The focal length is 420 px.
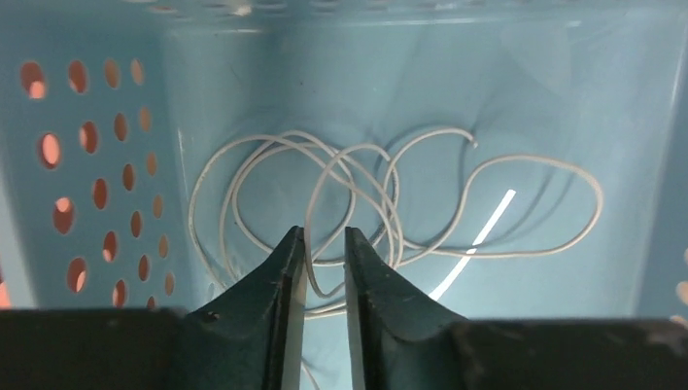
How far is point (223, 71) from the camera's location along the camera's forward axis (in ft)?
0.48

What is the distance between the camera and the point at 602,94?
159 millimetres

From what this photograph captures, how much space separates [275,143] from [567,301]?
0.469 ft

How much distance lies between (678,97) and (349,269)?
145mm

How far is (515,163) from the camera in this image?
6.53 inches

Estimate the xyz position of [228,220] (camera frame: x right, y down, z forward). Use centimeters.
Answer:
(-4.6, 1.0, 16.6)

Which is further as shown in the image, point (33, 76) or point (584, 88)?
point (584, 88)

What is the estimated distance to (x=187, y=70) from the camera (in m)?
0.15

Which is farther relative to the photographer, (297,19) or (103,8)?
(297,19)

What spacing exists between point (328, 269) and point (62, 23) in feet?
0.41

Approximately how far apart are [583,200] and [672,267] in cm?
4.2

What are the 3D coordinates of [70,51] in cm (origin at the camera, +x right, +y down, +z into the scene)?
(-6.3, -3.3, 9.2)

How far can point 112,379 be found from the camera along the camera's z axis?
0.03 m

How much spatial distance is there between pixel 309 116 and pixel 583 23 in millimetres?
103

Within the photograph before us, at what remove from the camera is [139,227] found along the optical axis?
128mm

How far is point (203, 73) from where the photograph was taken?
0.482 ft

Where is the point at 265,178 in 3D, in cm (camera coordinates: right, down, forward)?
(-3.0, -0.6, 16.1)

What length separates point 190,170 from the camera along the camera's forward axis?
15.8 cm

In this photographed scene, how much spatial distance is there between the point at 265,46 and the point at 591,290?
0.554 feet

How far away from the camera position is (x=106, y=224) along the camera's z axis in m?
0.11

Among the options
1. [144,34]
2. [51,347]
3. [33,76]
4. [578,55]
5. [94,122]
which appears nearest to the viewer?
[51,347]

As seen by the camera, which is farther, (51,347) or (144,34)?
(144,34)

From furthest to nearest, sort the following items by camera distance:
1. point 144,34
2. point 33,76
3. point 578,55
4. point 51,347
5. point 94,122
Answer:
point 578,55
point 144,34
point 94,122
point 33,76
point 51,347
